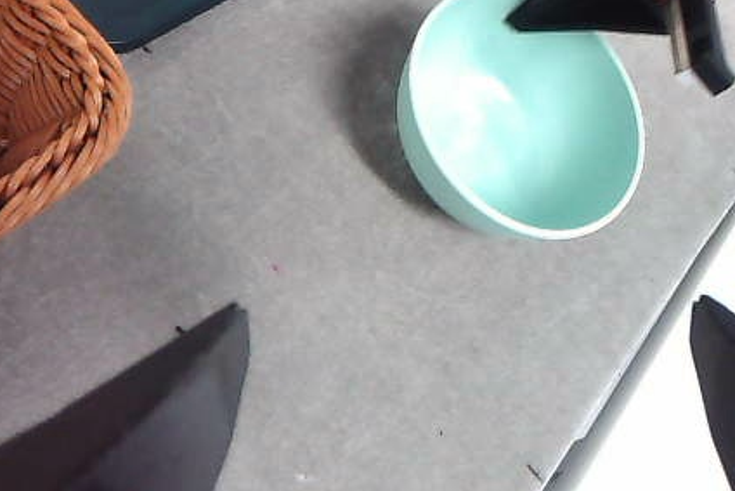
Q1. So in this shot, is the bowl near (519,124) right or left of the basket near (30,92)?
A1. right

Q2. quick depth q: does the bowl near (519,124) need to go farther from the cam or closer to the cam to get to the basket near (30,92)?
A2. closer

